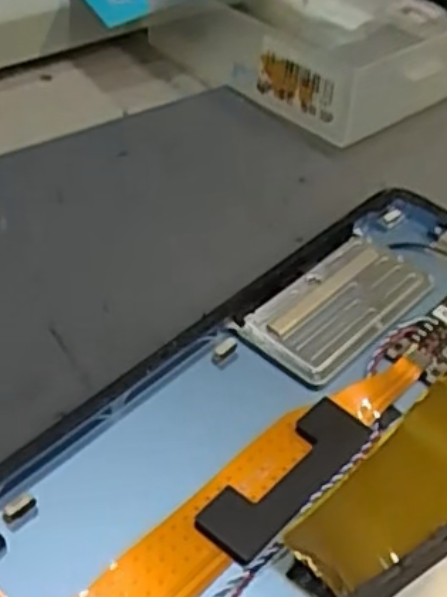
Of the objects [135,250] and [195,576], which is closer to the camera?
[195,576]

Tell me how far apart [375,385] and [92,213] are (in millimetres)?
104

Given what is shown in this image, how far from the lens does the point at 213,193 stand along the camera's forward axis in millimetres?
290

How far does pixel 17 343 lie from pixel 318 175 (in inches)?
4.97

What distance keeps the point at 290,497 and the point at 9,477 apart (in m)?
0.06

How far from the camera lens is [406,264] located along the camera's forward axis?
10.18 inches

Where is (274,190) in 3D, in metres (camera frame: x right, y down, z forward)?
(0.018, -0.036, 0.296)

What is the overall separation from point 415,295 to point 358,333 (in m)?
0.03

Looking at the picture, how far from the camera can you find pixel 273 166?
30.1 centimetres

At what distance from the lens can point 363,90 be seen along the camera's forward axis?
0.30 m

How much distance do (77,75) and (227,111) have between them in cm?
6.6

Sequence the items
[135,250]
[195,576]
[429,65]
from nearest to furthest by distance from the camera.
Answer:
[195,576] → [135,250] → [429,65]

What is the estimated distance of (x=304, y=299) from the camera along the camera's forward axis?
9.44 inches

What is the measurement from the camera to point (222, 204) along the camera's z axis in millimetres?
290

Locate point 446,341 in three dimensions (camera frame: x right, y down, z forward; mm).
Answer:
(62, 12, 237)

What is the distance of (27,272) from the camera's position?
249mm

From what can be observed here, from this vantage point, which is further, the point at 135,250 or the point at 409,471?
the point at 135,250

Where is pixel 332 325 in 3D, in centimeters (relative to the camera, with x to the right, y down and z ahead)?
(3.0, 0.8, 23.4)

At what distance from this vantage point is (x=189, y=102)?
1.068ft

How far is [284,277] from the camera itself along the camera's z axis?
0.24 metres

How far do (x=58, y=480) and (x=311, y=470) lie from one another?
0.194 ft

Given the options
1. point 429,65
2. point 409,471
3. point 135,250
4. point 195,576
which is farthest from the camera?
point 429,65

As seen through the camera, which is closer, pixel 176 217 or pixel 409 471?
pixel 409 471
